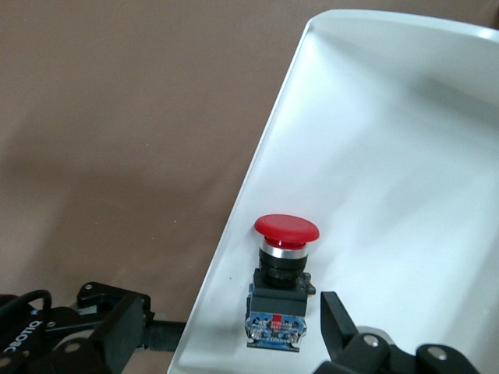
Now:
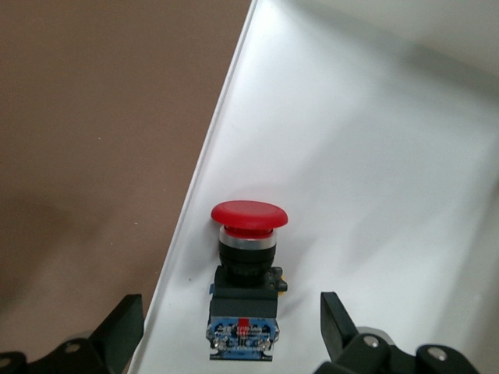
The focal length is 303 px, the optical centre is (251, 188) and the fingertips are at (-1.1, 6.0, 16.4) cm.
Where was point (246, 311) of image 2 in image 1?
[280, 309]
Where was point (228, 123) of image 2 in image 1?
[271, 147]
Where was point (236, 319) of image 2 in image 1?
[271, 315]
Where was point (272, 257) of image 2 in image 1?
[304, 265]
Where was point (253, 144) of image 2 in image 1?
[292, 166]
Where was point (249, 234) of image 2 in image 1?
[286, 245]
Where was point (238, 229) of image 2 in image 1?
[276, 241]
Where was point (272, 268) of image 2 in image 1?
[302, 273]
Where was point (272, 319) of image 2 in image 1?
[301, 317]
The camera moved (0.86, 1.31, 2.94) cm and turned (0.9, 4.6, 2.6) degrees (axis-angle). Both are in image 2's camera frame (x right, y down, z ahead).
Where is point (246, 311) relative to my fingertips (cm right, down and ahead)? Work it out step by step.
Same point in image 1: (280, 309)
Lens distortion: small
Without the rotation = (280, 309) rotated by (-0.9, -4.6, -2.6) degrees = (261, 313)
Shift in x = 261 − 246 = 15 px
Pixels from centre = 261 − 251 = 10 px
Depth = (focal length × move right − pixels from centre × move ahead) / shift = (303 × 0.86 − 10 × 2.94) / 15 = (260.58 − 29.4) / 15 = 231.18 / 15 = 15.4 cm
Right of the camera = (x − centre x) × depth / focal length = (246 − 251) × 15.4 / 303 = -0.3 cm
Down from the camera = (y − centre y) × depth / focal length = (311 − 188) × 15.4 / 303 = 6.3 cm
From the fingertips = (right, down, depth) − fingertips = (-0.3, 6.3, 15.4) − (-1.1, 6.0, 16.4) = (0.8, 0.3, -1.0) cm
Between the fingers? yes
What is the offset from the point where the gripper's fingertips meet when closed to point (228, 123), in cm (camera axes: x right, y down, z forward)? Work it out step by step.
Same point in image 1: (271, 147)
Lens distortion: small
Without the rotation = (271, 147) rotated by (-0.9, -4.6, -2.6) degrees = (245, 152)
Shift in y = 152 − 123 = 29 px
Pixels from centre = 152 − 188 = -36 px
Depth = (focal length × move down − pixels from centre × move ahead) / shift = (303 × 1.31 − (-36) × 2.94) / 29 = (396.93 − (-105.84)) / 29 = 502.77 / 29 = 17.3 cm
Right of the camera = (x − centre x) × depth / focal length = (228 − 251) × 17.3 / 303 = -1.3 cm
Down from the camera = (y − centre y) × depth / focal length = (123 − 188) × 17.3 / 303 = -3.7 cm
From the fingertips = (right, down, depth) − fingertips = (-1.3, -3.7, 17.3) − (-1.1, 6.0, 16.4) = (-0.2, -9.7, 0.9) cm
Between the fingers? no
